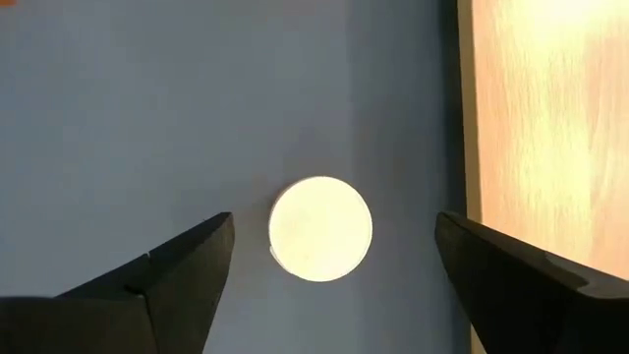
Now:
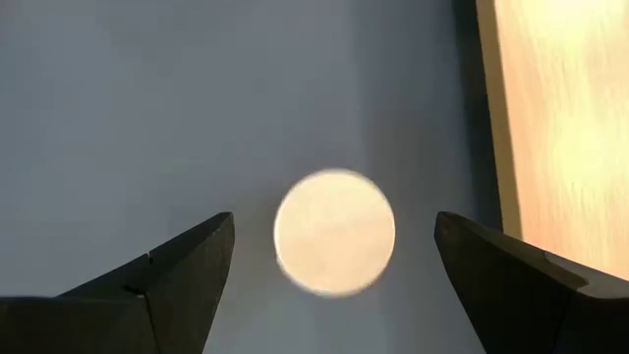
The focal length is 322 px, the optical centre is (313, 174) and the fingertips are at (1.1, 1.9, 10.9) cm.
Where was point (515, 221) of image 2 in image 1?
[477, 218]
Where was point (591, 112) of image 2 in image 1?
[547, 123]
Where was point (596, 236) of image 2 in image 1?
[544, 233]
